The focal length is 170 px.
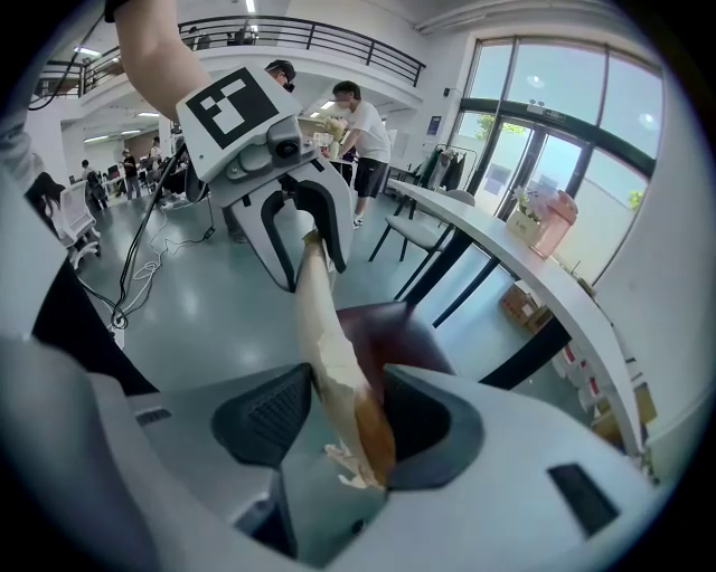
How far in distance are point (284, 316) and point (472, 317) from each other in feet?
4.839

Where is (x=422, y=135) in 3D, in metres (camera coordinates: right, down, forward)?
(1.684, -3.482, 2.960)

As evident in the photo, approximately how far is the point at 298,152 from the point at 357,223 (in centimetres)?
196.7

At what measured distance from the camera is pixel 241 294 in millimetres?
959

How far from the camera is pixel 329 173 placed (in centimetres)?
14.0

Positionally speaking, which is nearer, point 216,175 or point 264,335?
point 216,175

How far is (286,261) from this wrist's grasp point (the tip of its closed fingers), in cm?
9.6

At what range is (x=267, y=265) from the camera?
0.134m

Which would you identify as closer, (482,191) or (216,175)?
(216,175)

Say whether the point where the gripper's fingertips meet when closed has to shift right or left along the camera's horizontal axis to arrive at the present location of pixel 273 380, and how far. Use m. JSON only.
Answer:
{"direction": "left", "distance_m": 0.031}

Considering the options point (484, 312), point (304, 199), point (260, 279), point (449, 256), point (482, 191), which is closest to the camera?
point (304, 199)

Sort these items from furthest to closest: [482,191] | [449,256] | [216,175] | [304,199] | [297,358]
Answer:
[482,191], [297,358], [449,256], [304,199], [216,175]

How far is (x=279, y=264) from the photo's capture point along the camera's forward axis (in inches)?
5.39

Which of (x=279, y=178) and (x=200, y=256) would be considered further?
(x=200, y=256)

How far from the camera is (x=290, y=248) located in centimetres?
140.8

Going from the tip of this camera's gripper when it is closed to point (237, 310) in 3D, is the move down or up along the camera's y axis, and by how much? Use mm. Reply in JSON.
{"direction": "down", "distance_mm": 89}

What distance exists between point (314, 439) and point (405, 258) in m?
1.640

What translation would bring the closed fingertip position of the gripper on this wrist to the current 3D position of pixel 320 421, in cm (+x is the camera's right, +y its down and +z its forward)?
(-11.8, 53.8, 50.4)

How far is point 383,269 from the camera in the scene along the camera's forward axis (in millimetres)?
1456

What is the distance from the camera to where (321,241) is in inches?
6.72

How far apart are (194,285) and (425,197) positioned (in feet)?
4.461

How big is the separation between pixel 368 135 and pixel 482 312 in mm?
1991

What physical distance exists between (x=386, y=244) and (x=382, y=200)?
211.3cm

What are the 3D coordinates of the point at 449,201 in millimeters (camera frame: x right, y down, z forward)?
(282, -239, 408)

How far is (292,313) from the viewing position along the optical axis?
0.953 m

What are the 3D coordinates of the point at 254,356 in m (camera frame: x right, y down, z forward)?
(-0.465, 0.350, 0.729)

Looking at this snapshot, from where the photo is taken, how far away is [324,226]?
16.7 centimetres
